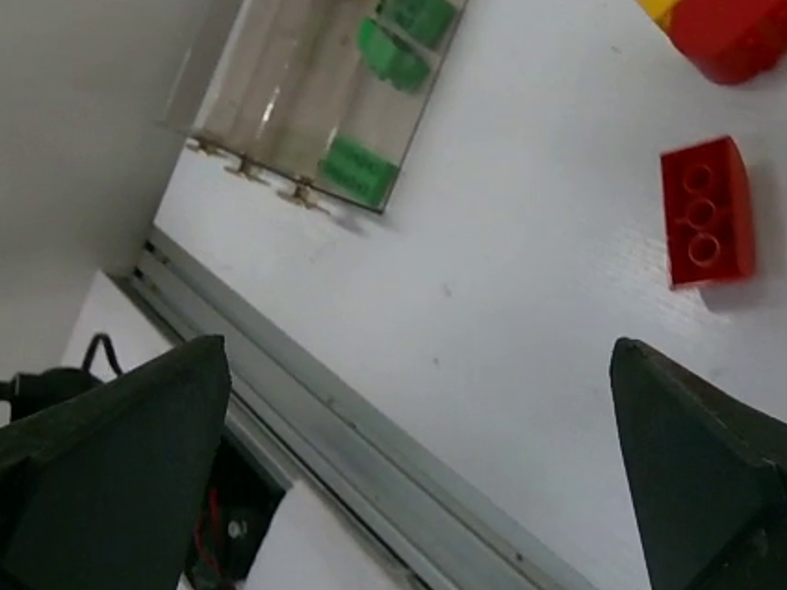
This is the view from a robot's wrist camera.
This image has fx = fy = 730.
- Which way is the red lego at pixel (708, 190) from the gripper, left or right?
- It's right for the red lego at pixel (708, 190).
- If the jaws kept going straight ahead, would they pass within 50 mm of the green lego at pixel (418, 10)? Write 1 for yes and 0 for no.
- 0
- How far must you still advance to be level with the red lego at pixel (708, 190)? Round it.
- 14 cm along the approach axis.
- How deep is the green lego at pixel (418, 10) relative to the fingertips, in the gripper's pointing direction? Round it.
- 33 cm along the approach axis.
